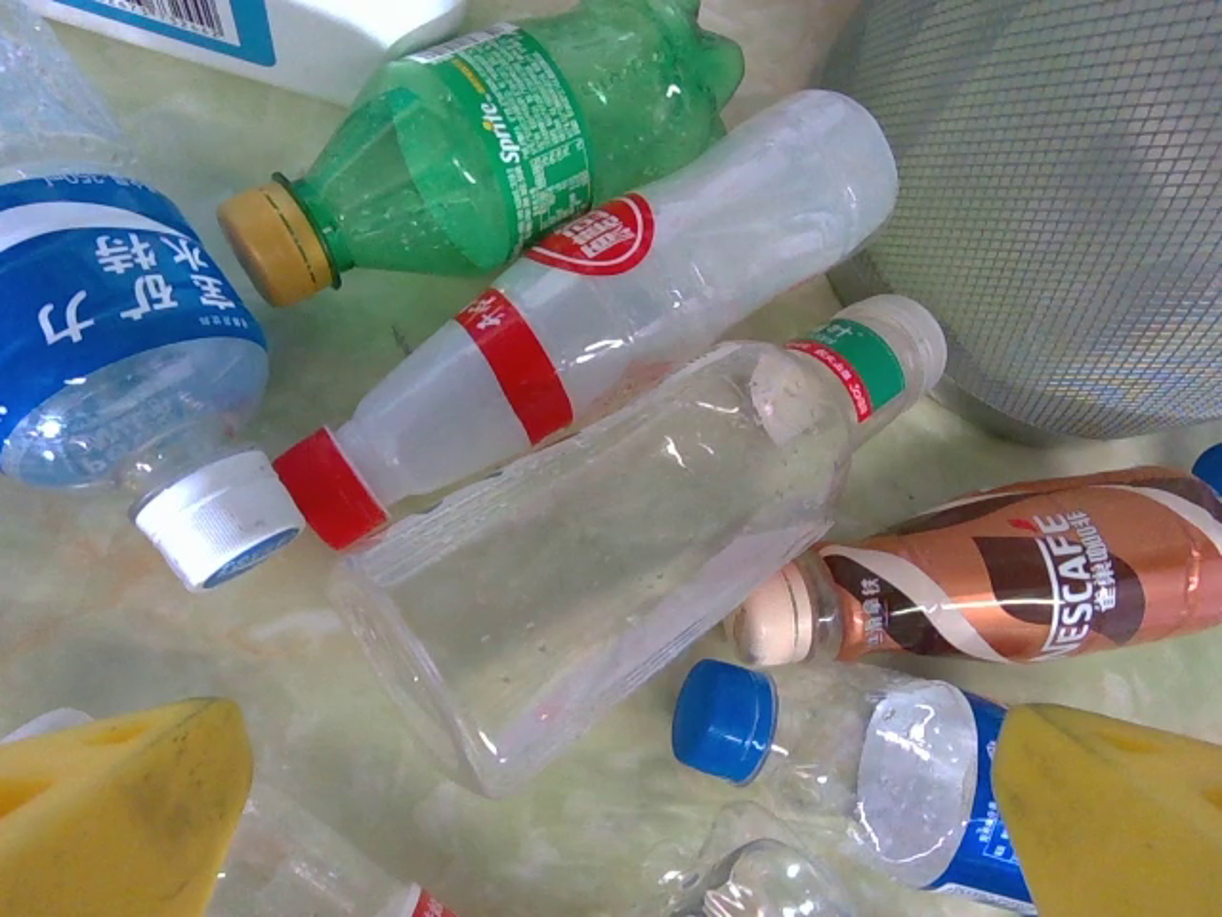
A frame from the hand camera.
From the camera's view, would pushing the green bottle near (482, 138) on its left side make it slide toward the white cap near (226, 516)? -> no
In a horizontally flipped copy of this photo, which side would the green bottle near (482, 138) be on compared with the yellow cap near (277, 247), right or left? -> left
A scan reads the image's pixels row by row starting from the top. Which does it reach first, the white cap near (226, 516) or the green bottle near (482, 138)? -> the green bottle
